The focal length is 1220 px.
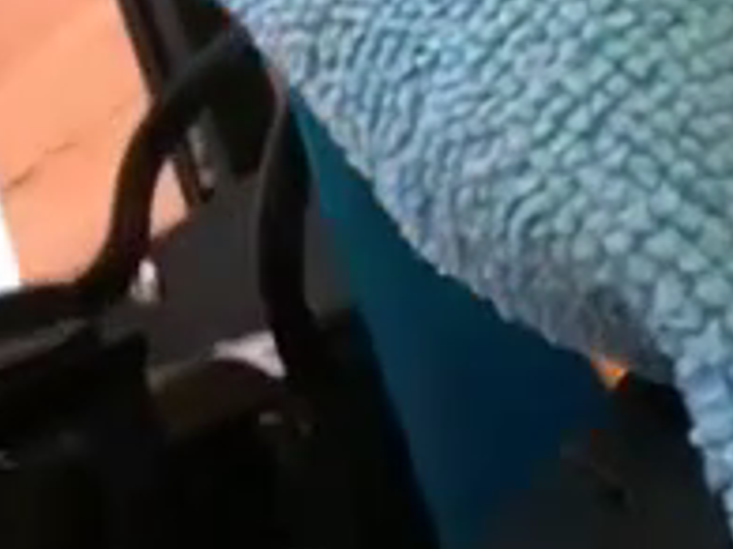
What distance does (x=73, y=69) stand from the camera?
0.363m

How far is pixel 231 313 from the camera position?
11.05 inches

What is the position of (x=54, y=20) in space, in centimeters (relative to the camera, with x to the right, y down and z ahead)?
(-8.5, -7.2, 36.7)

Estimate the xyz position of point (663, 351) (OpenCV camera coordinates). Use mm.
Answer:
(20, 5, 80)

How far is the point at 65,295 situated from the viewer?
210mm

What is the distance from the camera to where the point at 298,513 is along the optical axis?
204 mm

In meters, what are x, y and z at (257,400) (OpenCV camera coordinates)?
(-0.017, 0.021, 0.219)

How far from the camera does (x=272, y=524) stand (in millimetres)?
203

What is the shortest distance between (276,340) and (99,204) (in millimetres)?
142

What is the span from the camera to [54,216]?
15.14 inches

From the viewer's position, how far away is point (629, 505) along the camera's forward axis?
0.068 metres

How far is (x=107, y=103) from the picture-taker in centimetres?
35.3

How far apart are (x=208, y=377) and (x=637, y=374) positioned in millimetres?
140

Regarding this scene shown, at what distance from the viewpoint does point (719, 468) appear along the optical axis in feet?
0.235
